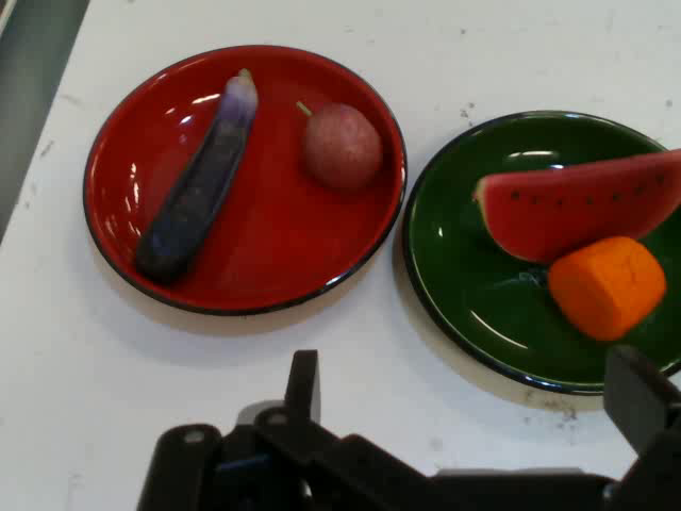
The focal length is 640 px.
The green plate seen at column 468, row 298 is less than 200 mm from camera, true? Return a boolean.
false

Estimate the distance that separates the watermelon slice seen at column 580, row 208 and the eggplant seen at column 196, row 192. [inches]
10.4 in

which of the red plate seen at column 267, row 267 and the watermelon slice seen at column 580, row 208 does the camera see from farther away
the red plate

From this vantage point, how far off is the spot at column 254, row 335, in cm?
45.8 cm

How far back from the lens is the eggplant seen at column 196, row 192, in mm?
468 mm

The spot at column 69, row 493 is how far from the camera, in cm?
41.5 cm

